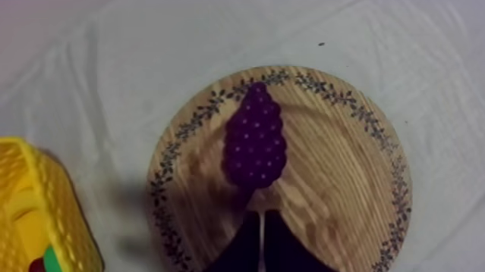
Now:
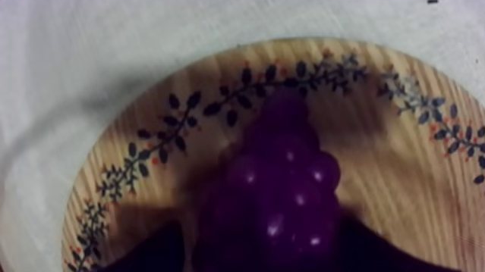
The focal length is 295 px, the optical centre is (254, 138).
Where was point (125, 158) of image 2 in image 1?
[191, 119]
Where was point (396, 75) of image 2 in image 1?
[302, 75]
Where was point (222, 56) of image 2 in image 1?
[232, 75]
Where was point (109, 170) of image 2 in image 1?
[182, 125]
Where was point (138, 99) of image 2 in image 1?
[197, 94]
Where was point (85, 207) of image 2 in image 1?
[167, 145]
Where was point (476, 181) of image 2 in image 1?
[352, 116]
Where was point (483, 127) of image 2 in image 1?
[349, 91]
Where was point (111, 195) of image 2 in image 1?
[182, 137]
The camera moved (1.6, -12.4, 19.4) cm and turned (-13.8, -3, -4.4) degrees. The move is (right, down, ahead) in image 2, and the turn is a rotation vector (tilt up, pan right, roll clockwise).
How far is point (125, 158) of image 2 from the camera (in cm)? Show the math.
In image 1: (191, 119)
Lens distortion: too large to triangulate
Depth by eye ≈ 14.8 cm
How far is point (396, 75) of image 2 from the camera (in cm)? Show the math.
In image 1: (302, 75)
Lens distortion: too large to triangulate
Depth by eye ≈ 13.4 cm
